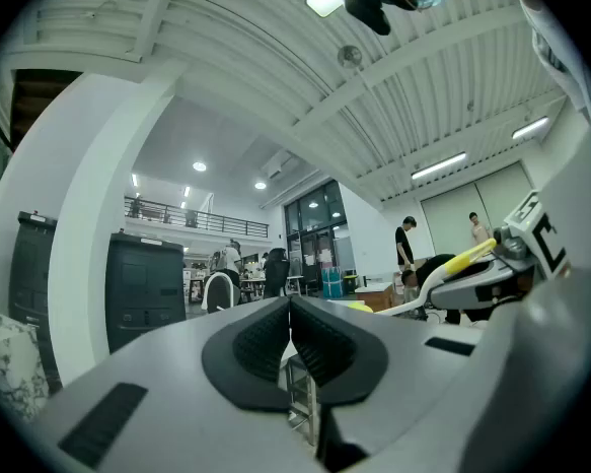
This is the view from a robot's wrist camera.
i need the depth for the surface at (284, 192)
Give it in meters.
Around 6.913 m.
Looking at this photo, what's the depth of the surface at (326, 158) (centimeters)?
Somewhere near 219.9 cm.
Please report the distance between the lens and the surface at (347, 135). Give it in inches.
77.5 in.
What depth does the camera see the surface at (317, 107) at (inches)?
It's 55.5 in away.
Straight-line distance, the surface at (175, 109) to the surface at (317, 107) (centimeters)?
Straight line: 401.5 cm.
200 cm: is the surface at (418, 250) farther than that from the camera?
yes
